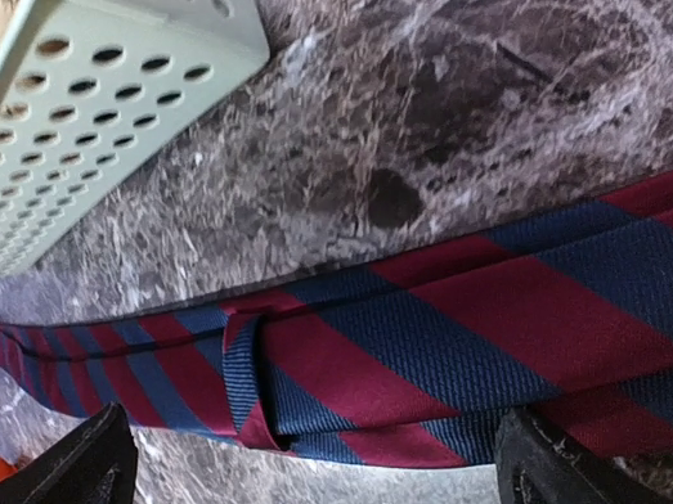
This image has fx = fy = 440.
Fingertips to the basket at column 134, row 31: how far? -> 10.5 centimeters away.
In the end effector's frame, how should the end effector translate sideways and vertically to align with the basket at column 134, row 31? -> Shift 4.4 centimeters to the left and 8.6 centimeters up.
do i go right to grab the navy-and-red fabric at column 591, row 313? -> Yes
